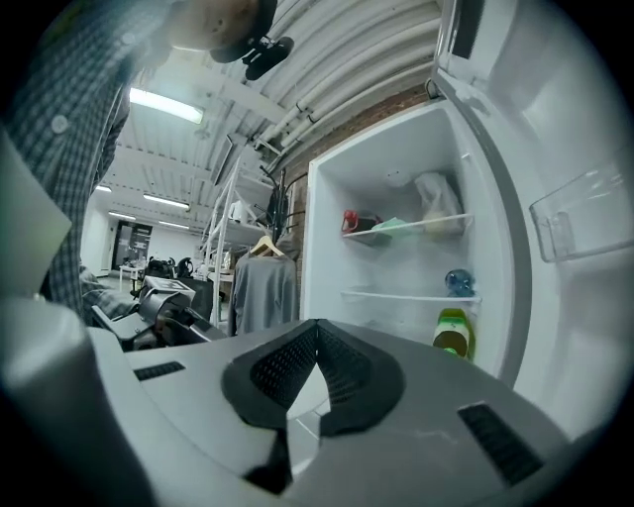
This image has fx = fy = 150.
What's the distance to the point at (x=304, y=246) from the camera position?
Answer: 44.8 centimetres
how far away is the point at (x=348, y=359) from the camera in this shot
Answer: 7.2 centimetres
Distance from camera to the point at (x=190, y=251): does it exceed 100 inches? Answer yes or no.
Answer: yes
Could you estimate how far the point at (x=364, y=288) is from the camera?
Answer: 61.6 centimetres
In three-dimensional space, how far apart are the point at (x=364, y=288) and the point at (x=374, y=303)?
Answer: 13.5 centimetres
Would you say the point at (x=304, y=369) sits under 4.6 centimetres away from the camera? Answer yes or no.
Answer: no
